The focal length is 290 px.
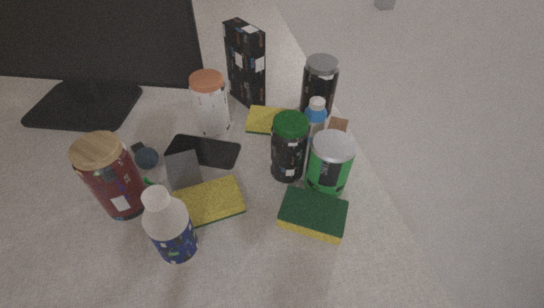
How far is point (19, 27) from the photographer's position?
0.54m

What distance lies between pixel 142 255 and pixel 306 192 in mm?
276

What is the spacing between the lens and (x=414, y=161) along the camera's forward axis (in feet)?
5.68

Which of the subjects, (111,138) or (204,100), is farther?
(204,100)

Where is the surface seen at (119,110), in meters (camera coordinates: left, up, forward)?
(0.345, 0.098, 0.657)

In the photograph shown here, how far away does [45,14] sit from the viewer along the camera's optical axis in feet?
1.70

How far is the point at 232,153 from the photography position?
0.58 meters

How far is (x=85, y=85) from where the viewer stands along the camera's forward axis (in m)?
0.64

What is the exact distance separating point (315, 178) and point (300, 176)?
0.06 m

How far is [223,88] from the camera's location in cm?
55.5

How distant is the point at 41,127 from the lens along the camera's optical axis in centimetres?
62.2

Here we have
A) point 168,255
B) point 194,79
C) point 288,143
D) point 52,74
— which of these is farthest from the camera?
point 52,74

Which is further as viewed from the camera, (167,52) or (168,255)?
(167,52)

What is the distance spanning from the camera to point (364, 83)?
2276mm

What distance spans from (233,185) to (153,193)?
0.18m

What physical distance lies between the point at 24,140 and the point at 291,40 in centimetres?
73.6

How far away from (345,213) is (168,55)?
43.4cm

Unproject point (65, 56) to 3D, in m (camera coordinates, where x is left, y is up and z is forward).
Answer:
(0.411, 0.195, 0.579)

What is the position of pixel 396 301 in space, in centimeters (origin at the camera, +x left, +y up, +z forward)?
(-17.3, -20.5, 40.5)

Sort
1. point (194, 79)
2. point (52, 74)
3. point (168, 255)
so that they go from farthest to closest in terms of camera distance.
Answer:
point (52, 74) > point (194, 79) > point (168, 255)

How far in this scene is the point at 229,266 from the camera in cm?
43.4

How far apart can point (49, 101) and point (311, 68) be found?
0.61 meters
